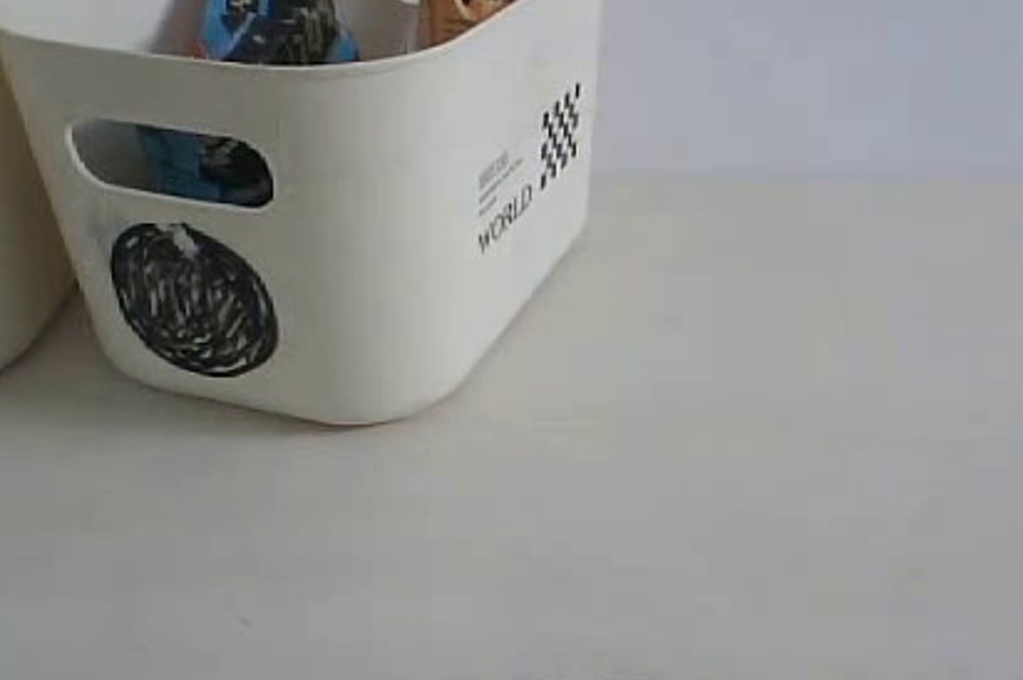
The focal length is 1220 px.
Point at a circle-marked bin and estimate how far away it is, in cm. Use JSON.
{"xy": [343, 304], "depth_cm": 42.9}
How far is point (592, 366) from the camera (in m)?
0.51
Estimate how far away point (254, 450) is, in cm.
45.7
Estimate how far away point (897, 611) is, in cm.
38.8
